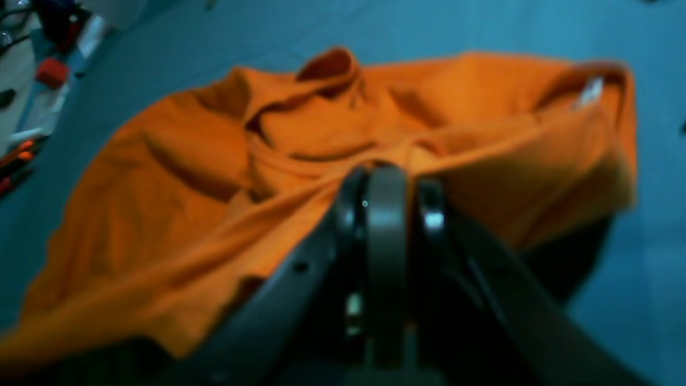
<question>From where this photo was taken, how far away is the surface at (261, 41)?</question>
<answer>about 47.0 centimetres</answer>
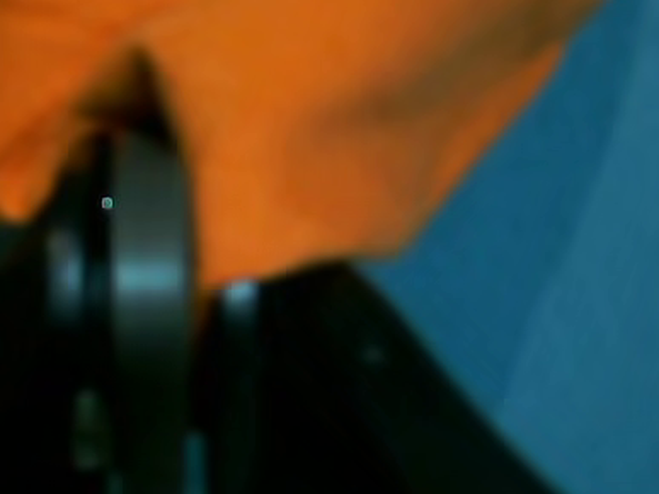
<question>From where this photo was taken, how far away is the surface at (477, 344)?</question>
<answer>about 16.7 centimetres</answer>
